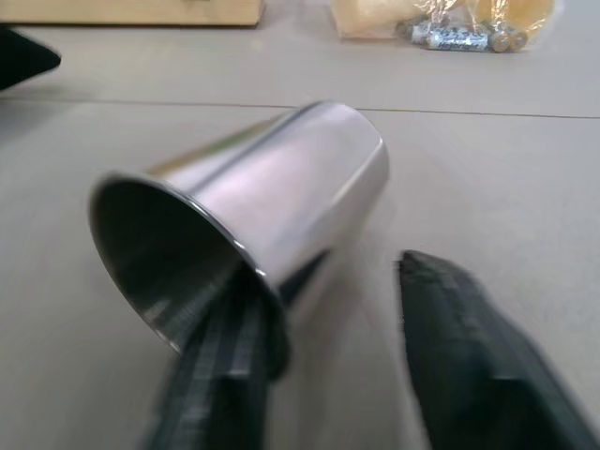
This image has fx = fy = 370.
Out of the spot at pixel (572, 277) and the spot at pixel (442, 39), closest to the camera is the spot at pixel (572, 277).
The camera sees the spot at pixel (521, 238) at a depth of 137 mm.
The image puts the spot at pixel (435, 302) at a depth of 71 mm.
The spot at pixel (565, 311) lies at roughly 113 mm from the camera.
